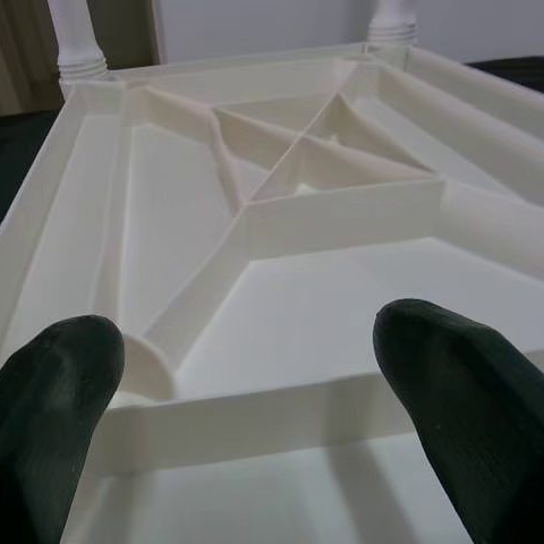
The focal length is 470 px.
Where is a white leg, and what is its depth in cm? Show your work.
Pixel: (393, 19)
Opposite edges: (371, 22), (416, 22)
Apparent size = 416 − 371 = 45 px
Physical size ≈ 3.8 cm
Distance from the camera = focal length × physical size ÷ apparent size = 470 × 3.8 ÷ 45 = 39.7 cm
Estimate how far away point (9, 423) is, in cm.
6.1
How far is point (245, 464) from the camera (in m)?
0.131
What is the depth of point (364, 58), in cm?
37.5
